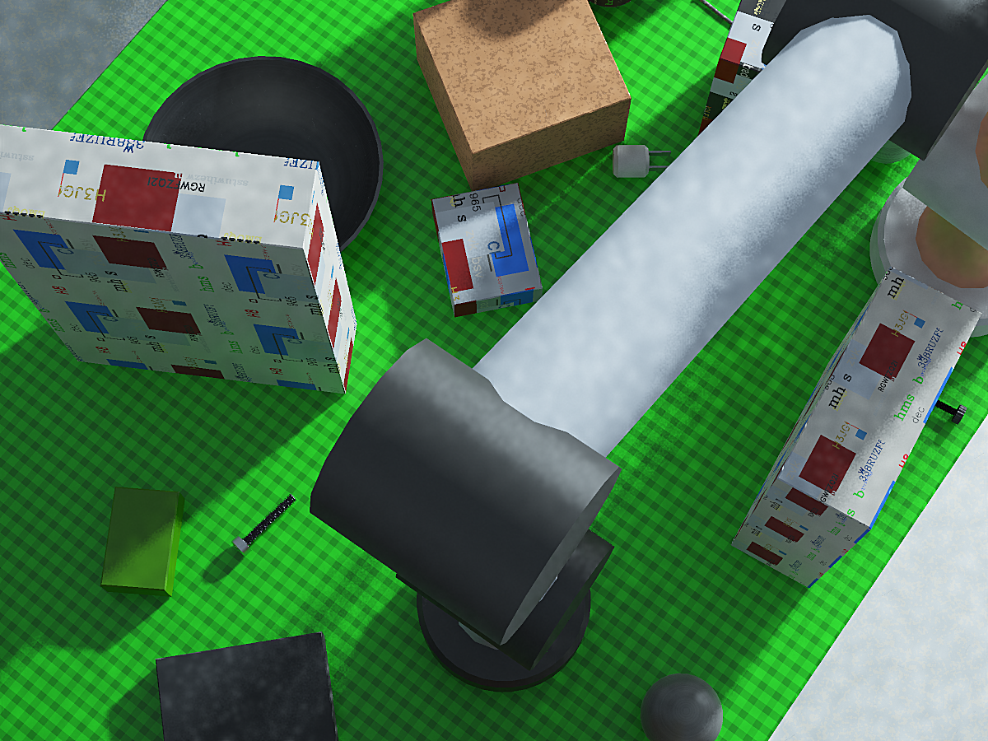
In camera coordinates, the bolt at (260, 527) has a depth of 121.7 centimetres.
When pixel (854, 533) and the charger at (635, 160) are compared by distance to the camera, the closer is pixel (854, 533).
The distance from the camera to pixel (490, 626) comes out to 70.5 centimetres.
The block at (142, 542) lies at roughly 119.9 centimetres from the camera.
Of pixel (232, 188) and the ball at (681, 710), the more remote from the camera is the ball at (681, 710).
